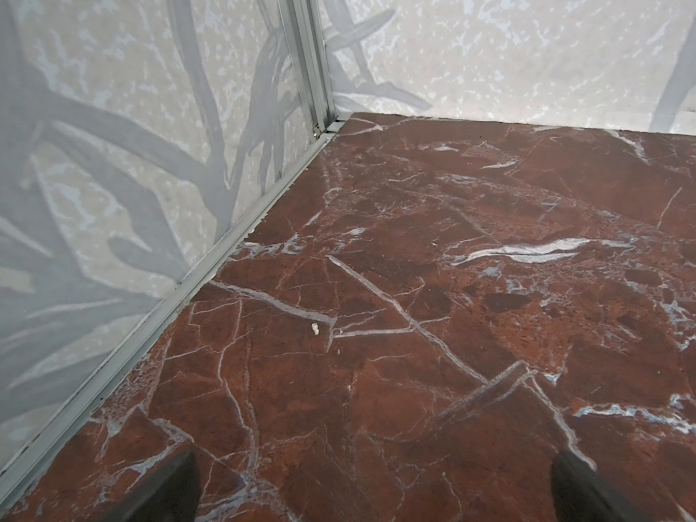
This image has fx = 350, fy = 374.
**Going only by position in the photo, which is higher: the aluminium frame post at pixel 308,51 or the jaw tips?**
the aluminium frame post at pixel 308,51

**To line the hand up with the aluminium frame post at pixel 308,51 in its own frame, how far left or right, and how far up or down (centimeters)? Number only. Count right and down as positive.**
[-7.8, -12.4]

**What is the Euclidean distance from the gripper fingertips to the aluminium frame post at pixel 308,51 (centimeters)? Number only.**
44.6

